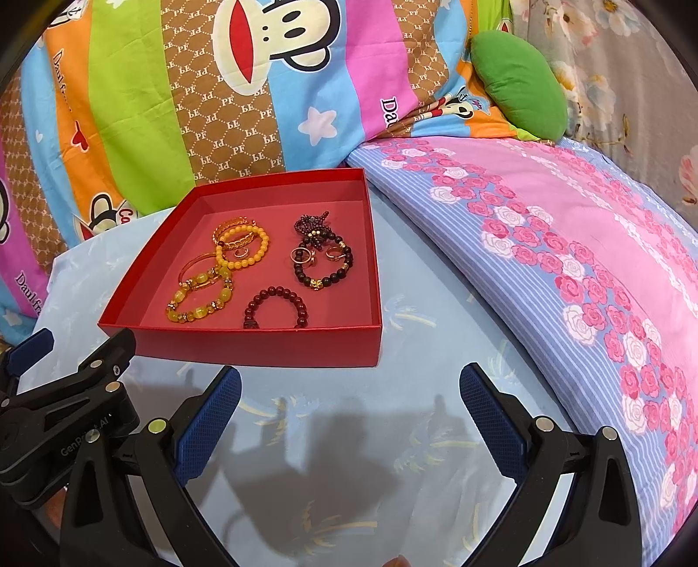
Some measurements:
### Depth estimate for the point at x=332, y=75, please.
The camera depth at the point at x=332, y=75 is 31.6 cm.

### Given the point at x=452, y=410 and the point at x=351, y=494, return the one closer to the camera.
Out of the point at x=452, y=410 and the point at x=351, y=494, closest to the camera is the point at x=351, y=494.

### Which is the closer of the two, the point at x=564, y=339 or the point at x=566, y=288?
Of the two, the point at x=564, y=339 and the point at x=566, y=288, the one nearest the camera is the point at x=564, y=339.

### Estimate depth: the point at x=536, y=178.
From where the picture was taken, the point at x=536, y=178 is about 32.9 cm away.

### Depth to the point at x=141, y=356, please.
From where the picture was taken, the point at x=141, y=356 is about 19.4 cm away.

